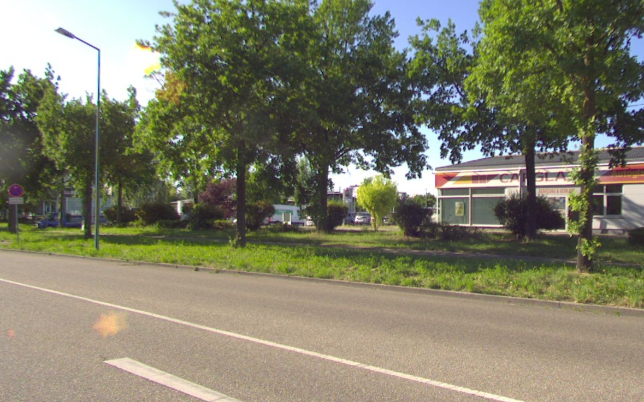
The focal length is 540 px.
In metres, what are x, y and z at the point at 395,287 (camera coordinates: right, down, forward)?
(1.64, 1.87, 11.95)

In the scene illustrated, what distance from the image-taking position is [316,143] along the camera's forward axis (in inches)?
732

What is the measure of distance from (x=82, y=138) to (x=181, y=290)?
758 inches

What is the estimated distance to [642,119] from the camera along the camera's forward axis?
18214mm

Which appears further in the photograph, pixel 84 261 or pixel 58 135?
pixel 58 135

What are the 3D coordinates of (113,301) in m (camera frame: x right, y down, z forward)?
(-3.73, 1.78, 10.29)

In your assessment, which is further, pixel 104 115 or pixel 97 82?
pixel 104 115

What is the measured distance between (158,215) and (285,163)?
1010 inches

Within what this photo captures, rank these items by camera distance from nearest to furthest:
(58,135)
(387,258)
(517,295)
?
(517,295) < (387,258) < (58,135)

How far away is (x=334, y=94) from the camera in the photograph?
19.3 m

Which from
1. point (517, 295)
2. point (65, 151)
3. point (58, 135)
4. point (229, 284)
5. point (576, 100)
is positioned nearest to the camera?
point (517, 295)

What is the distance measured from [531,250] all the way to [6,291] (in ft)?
50.8

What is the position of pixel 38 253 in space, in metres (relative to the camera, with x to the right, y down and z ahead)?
(-12.05, 2.20, 24.69)

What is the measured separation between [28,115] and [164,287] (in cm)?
2738

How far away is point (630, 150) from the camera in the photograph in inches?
703

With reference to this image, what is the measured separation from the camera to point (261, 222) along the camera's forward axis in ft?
116

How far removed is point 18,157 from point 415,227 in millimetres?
26279

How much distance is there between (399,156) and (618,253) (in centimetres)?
1143

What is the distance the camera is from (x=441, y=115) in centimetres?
2065

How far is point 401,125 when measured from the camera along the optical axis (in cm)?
2577

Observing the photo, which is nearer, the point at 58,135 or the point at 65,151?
the point at 65,151

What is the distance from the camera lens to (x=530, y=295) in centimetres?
1009

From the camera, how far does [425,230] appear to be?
25.7 meters
